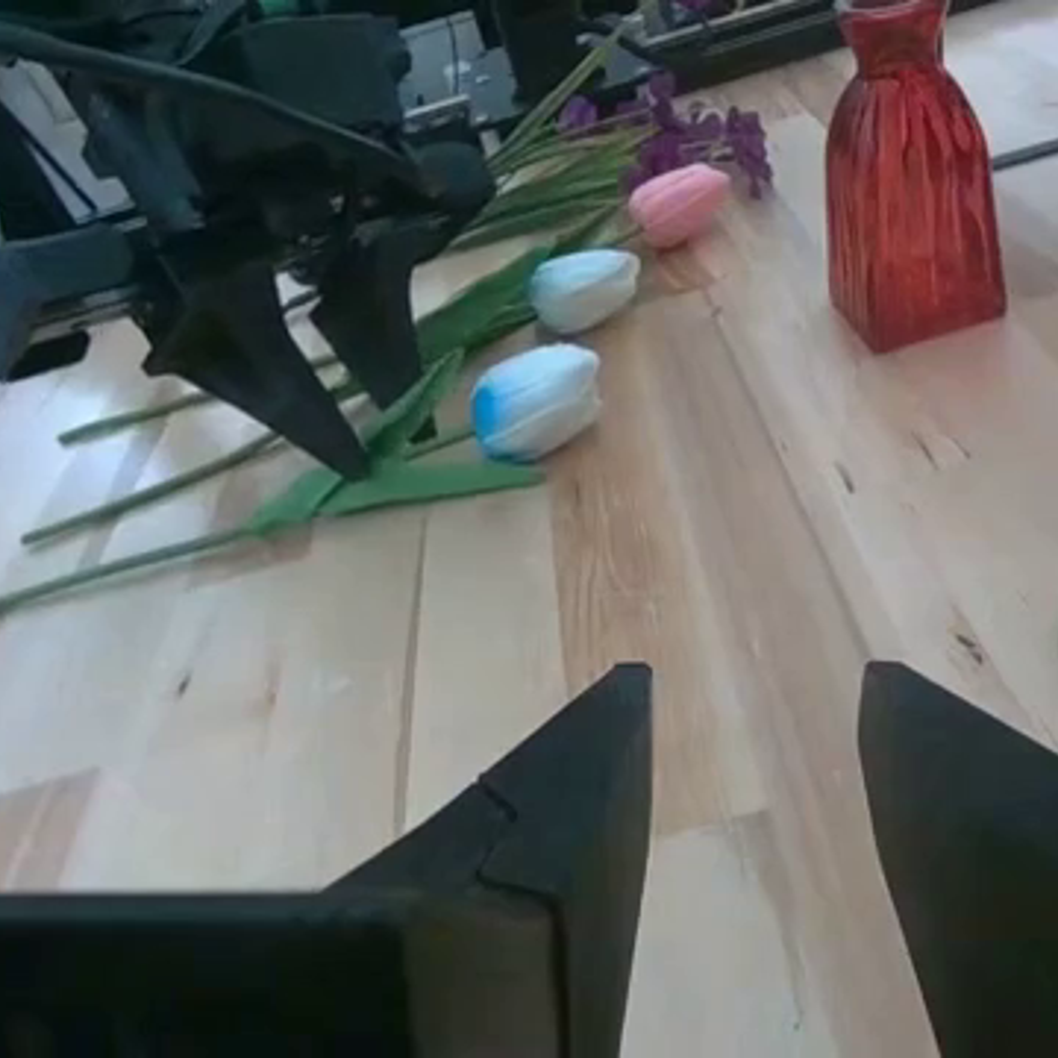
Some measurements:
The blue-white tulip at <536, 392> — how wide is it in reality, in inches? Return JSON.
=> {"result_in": 1.8}
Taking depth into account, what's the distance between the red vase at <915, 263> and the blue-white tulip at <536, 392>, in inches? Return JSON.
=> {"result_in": 5.5}
